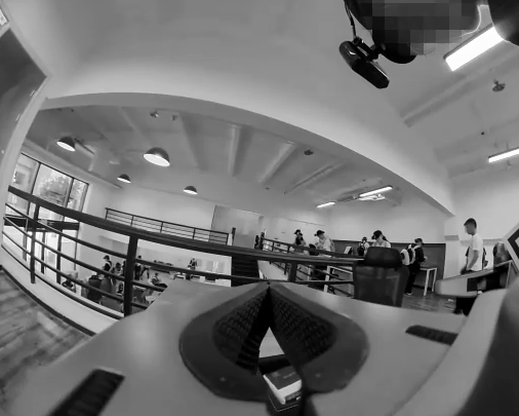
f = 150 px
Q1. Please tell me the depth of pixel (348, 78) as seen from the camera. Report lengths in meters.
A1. 1.70

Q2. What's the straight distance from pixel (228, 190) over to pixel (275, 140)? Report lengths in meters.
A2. 2.91

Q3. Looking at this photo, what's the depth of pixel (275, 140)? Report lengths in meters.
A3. 3.91

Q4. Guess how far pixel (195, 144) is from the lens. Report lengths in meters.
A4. 4.55

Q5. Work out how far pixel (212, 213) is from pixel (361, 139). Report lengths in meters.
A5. 5.51

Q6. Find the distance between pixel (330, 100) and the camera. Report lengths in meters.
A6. 1.55

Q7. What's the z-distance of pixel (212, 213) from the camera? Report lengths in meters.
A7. 6.00

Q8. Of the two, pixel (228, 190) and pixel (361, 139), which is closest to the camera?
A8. pixel (361, 139)

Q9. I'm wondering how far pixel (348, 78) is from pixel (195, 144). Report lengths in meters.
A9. 4.40

